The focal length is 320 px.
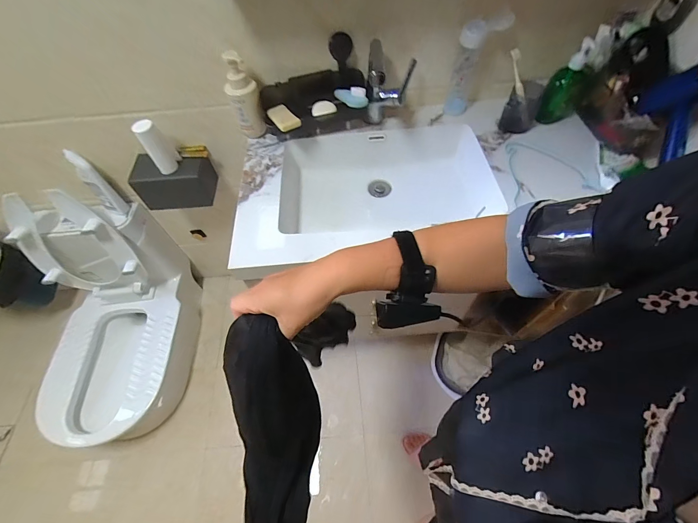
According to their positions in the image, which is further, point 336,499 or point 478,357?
point 478,357

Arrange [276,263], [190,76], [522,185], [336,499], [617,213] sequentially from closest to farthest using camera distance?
1. [617,213]
2. [276,263]
3. [522,185]
4. [190,76]
5. [336,499]

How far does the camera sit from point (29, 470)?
1.162 metres

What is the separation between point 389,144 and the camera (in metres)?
0.884

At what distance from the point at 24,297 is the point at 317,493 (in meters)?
1.356

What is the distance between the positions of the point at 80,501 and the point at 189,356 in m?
0.552

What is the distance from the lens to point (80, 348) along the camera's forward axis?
1.212 meters

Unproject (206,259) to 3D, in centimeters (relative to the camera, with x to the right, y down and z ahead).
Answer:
(-65.9, -0.7, 148.2)

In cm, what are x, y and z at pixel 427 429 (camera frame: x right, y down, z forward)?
(29.9, 64.0, 121.8)

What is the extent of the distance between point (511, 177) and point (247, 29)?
2.254 feet

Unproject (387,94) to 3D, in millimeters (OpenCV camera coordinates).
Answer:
(96, -419, 801)

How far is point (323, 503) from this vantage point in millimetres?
1088

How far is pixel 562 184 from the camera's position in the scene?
0.723 metres

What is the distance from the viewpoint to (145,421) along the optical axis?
4.087 ft

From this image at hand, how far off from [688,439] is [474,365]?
3.749 feet

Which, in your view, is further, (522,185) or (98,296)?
(98,296)

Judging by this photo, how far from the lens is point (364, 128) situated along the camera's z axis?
85.7 cm

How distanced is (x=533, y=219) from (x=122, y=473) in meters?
1.523

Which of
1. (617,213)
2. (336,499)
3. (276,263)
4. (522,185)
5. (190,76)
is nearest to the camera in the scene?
(617,213)

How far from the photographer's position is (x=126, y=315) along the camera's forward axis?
1309mm

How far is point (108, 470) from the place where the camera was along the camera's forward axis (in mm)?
1136

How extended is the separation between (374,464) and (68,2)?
1.525 metres

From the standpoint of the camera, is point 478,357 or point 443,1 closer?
point 443,1
